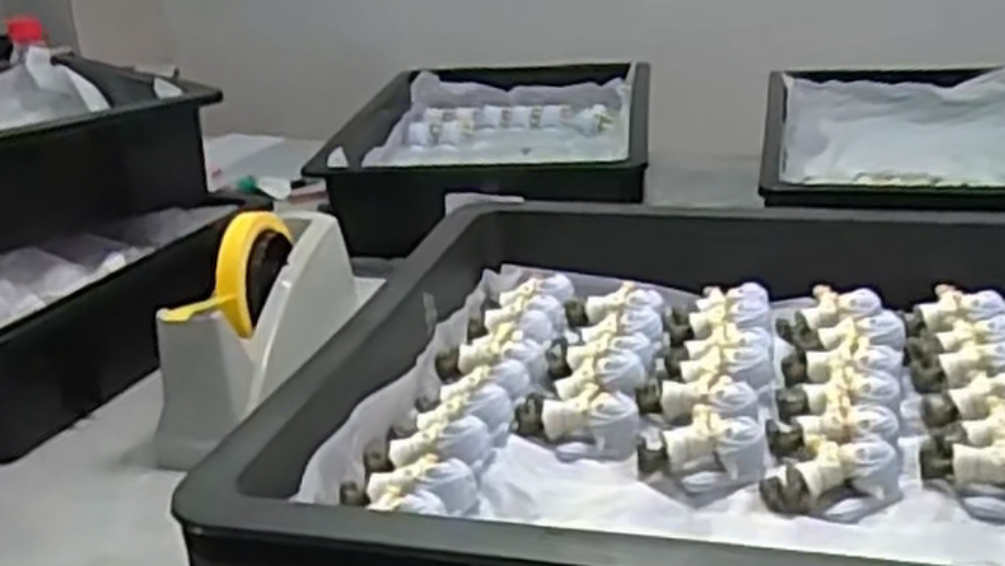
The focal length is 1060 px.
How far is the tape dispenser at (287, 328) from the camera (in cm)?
72.6
